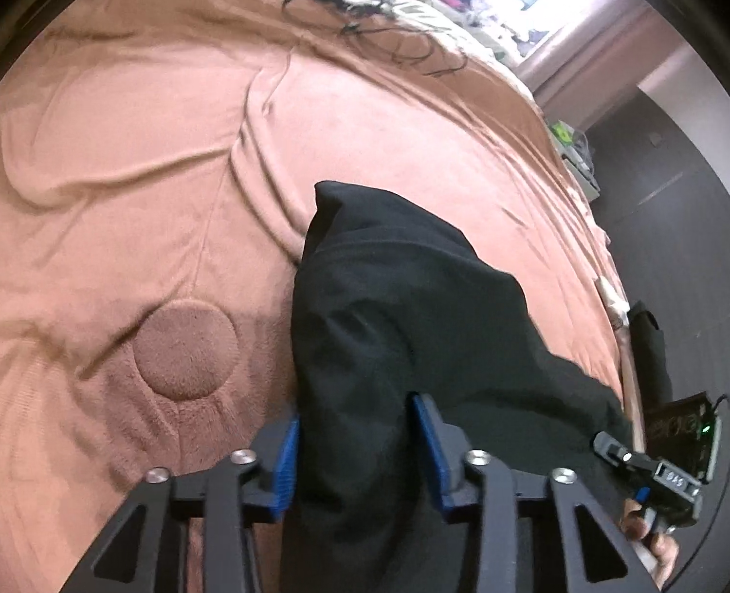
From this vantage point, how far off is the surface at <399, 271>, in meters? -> 0.130 m
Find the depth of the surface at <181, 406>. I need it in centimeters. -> 11.6 cm
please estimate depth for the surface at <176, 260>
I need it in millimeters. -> 147 mm
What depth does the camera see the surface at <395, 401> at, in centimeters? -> 10.9 cm
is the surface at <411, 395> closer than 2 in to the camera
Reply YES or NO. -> NO
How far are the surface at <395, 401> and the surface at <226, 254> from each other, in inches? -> 5.0 in
